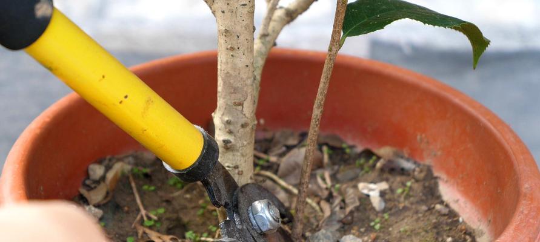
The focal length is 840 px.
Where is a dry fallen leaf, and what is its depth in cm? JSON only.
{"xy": [296, 164], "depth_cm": 50.7}
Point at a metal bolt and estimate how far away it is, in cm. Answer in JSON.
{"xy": [264, 216], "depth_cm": 38.6}
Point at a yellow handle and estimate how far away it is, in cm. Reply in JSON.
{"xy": [117, 92], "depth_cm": 34.3}
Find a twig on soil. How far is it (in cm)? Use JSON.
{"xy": [288, 188], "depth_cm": 49.1}
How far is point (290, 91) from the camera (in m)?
0.529
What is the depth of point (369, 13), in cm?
39.9
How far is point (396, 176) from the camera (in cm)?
49.8
